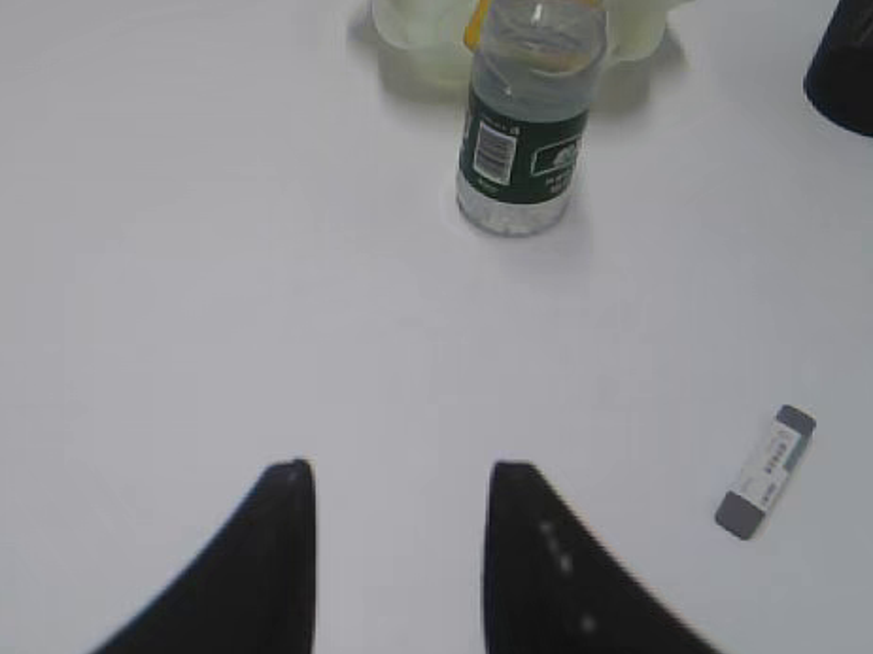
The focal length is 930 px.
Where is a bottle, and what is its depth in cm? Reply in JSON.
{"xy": [539, 50], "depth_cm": 39.9}
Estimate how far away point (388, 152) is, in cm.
51.6
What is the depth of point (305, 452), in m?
0.39
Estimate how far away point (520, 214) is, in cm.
46.0
